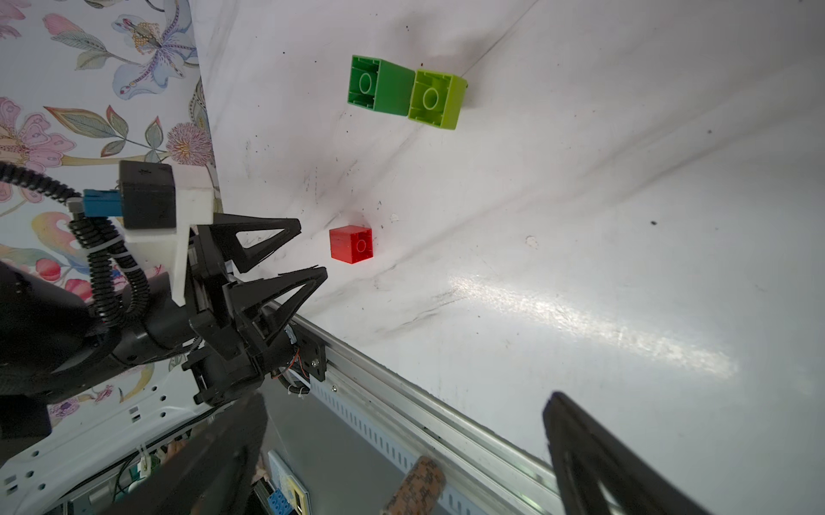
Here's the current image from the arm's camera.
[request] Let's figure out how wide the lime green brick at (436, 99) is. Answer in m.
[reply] 0.037 m
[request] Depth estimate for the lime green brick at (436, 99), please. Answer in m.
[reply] 0.210 m
